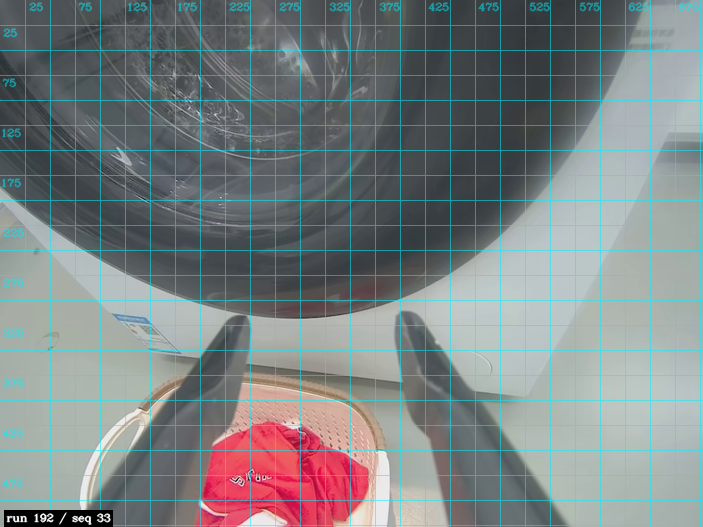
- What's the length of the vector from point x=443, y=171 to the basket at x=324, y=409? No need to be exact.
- roughly 32 cm
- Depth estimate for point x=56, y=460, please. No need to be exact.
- roughly 50 cm
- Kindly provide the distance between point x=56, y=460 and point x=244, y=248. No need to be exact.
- roughly 52 cm
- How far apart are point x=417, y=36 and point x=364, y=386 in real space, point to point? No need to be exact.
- roughly 48 cm
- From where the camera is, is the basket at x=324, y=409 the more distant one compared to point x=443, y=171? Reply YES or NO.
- YES
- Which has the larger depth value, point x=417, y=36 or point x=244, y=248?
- point x=244, y=248
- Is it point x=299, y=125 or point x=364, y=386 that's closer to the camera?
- point x=299, y=125
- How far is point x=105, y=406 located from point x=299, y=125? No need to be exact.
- roughly 58 cm
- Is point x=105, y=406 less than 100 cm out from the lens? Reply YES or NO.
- YES
